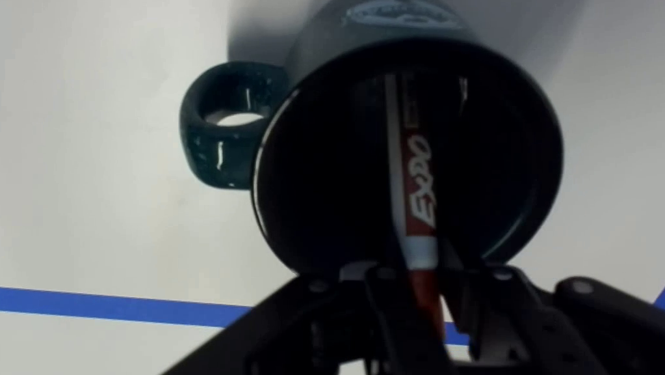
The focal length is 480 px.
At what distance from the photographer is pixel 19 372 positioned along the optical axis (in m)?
0.36

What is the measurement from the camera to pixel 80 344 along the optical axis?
13.54 inches

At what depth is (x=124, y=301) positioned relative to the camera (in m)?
0.32

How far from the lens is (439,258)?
6.34 inches

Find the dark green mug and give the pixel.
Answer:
(330, 40)

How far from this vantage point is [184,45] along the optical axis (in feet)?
0.73

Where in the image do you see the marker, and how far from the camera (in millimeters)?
(420, 180), 168 millimeters

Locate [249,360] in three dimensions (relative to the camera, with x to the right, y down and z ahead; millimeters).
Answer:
(-16, 34, 92)

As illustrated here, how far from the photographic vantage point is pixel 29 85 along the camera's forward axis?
0.760ft

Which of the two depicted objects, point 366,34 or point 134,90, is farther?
point 134,90

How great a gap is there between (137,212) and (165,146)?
50 mm

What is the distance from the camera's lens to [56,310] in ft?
1.06

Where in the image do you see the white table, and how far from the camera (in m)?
(70, 129), 0.245 m

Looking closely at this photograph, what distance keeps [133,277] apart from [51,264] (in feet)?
0.17

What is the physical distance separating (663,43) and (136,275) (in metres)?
0.32

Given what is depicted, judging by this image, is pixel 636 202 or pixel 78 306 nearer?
pixel 636 202

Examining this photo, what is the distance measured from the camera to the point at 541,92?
14.2cm

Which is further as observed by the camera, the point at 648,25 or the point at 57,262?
the point at 57,262

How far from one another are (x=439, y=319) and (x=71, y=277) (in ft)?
0.82

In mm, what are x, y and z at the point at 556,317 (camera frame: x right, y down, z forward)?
(47, 27, 100)
